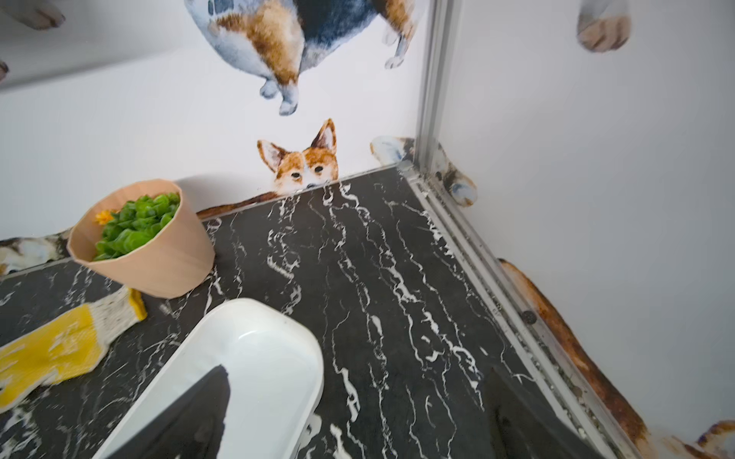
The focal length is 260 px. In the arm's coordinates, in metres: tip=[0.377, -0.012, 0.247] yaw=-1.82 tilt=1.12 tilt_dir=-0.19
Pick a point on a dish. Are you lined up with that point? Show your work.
Dish: pixel (247, 345)
Where the gripper would land if lowered straight down: (380, 421)
Error right in the image ≈ -0.174 m
Error up in the image ≈ 0.077 m
Image right, in the arm's axes = (cos(yaw), sin(yaw)) = (cos(-1.82), sin(-1.82)) = (-0.247, -0.969)
Image up, in the arm's axes = (-sin(yaw), cos(yaw)) = (0.969, -0.247)
Move = error right × image right + error up × image up = -0.174 × (-0.247, -0.969) + 0.077 × (0.969, -0.247) = (0.118, 0.150) m
Goal = tip + move = (0.377, -0.012) + (0.118, 0.150) = (0.495, 0.138) m
Distance to move = √(0.118² + 0.150²) = 0.191 m
Lined up (within 0.02 m)? 0.191 ≥ 0.02, so no
